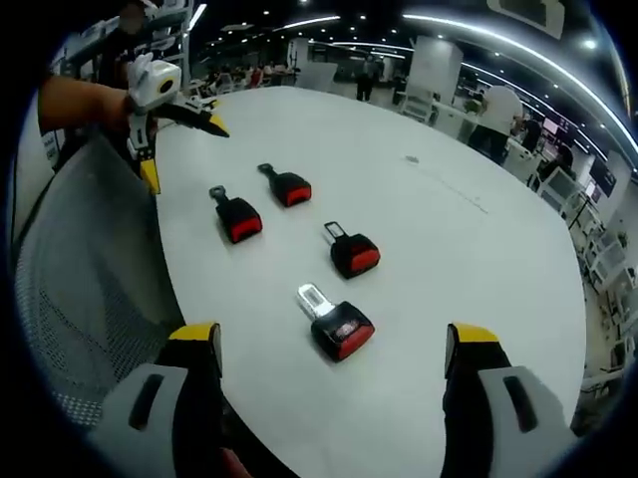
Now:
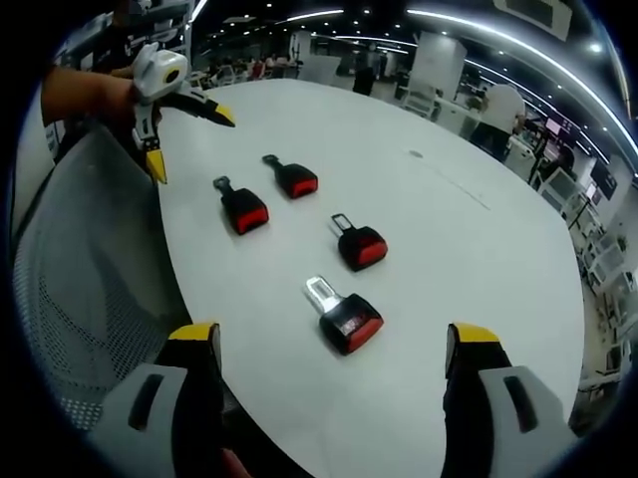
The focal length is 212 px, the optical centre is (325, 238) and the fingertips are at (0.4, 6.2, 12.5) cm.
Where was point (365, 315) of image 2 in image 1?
[356, 322]
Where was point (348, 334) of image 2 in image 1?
[339, 342]
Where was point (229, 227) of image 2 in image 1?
[224, 236]
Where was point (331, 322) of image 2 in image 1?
[322, 329]
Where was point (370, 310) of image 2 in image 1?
[361, 317]
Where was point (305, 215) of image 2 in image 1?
[299, 223]
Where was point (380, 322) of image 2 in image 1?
[371, 329]
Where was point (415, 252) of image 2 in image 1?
[409, 258]
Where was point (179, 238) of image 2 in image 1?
[176, 247]
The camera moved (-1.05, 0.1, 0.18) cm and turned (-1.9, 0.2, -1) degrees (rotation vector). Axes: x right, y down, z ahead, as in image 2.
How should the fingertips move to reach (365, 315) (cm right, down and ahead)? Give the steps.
In image 1: (356, 322)
Lens distortion: small
Without the rotation = (356, 322) rotated by (1.9, -0.2, 1) degrees = (353, 314)
Shift in x = 353 - 365 = -12 px
Pixels from centre = 353 - 325 = 28 px
Depth = (focal length × move right - pixels from centre × move ahead) / shift = (212 × (-1.05) - 28 × 0.18) / (-12) = (-222.6 - 5.04) / (-12) = -227.64 / (-12) = 19.0 cm
Right of the camera ≈ 3.8 cm
Down from the camera ≈ 7.3 cm
From the fingertips = (right, down, depth) - fingertips = (3.8, 7.3, 19.0) - (0.4, 6.2, 12.5) = (3.4, 1.1, 6.5) cm
Between the fingers? no
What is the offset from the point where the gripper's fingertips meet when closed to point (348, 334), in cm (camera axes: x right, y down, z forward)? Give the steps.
In image 1: (339, 342)
Lens distortion: small
Without the rotation = (339, 342) rotated by (1.9, -0.2, 1) degrees = (336, 334)
Shift in x = 336 - 348 = -12 px
Pixels from centre = 336 - 325 = 11 px
Depth = (focal length × move right - pixels from centre × move ahead) / shift = (212 × (-1.05) - 11 × 0.18) / (-12) = (-222.6 - 1.98) / (-12) = -224.58 / (-12) = 18.7 cm
Right of the camera ≈ 2.2 cm
Down from the camera ≈ 9.3 cm
From the fingertips = (right, down, depth) - fingertips = (2.2, 9.3, 18.7) - (0.4, 6.2, 12.5) = (1.8, 3.1, 6.2) cm
Between the fingers? no
